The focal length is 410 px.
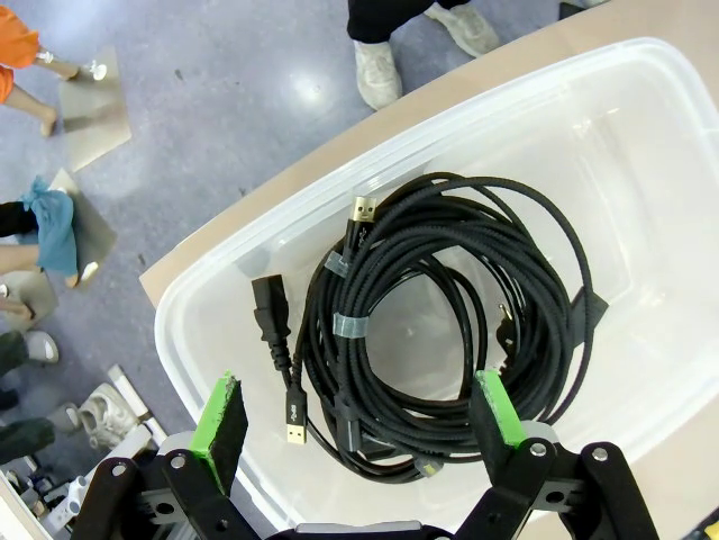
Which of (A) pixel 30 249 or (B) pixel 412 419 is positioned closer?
(B) pixel 412 419

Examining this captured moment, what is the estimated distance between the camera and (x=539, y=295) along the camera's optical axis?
0.202 m

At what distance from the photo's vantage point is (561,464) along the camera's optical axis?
0.090m

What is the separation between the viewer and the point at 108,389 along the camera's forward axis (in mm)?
1262

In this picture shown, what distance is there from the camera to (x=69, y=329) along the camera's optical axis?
1.277 m

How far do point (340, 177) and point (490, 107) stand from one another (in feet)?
0.246

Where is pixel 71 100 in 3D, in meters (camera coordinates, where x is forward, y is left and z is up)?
(1.141, 1.066, 0.656)

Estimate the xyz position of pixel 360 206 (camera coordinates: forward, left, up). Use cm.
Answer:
(22.4, -0.1, 3.9)

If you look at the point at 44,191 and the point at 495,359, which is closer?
the point at 495,359

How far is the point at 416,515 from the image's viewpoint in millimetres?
325

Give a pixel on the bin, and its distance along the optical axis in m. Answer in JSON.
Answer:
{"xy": [629, 135], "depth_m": 0.222}

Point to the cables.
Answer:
[449, 305]

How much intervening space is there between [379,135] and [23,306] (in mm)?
1698

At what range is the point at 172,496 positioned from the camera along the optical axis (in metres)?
0.083

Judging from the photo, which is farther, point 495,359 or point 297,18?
point 297,18

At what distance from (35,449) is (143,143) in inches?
49.71

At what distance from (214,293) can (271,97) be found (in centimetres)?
106.5

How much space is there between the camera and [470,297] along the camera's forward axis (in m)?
0.262

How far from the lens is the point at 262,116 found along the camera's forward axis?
1.123 m
